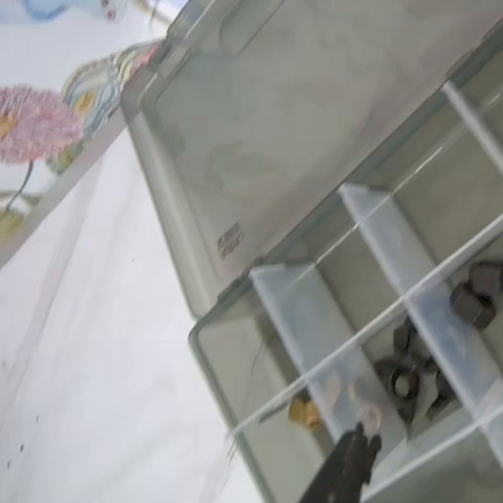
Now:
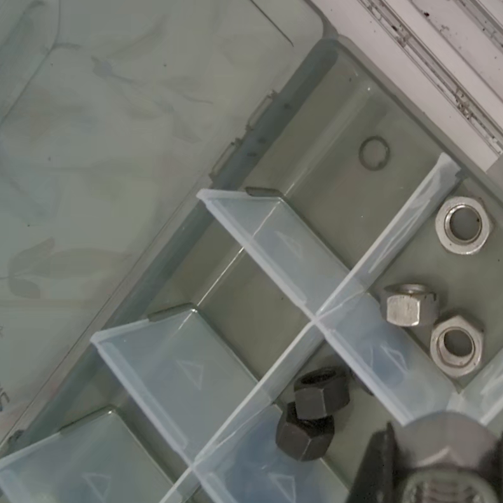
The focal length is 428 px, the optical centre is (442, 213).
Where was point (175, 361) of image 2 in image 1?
[384, 225]
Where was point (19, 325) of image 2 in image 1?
[253, 185]
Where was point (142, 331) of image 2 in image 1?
[363, 196]
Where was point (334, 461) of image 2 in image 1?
[488, 341]
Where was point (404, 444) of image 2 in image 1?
moved
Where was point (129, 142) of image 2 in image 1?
[357, 52]
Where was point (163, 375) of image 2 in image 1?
[380, 231]
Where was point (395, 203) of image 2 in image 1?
out of view
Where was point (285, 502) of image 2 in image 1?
[459, 350]
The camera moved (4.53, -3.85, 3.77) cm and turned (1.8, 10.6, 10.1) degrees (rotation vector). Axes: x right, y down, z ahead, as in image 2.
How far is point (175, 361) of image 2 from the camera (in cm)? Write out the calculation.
Same point in image 1: (384, 225)
Lens distortion: small, but non-square pixels can throw off triangulation
Depth by eye ≈ 18.8 cm
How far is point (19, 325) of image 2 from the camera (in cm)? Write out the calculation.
Same point in image 1: (253, 185)
Lens distortion: small, but non-square pixels can throw off triangulation
Depth by eye ≈ 23.1 cm
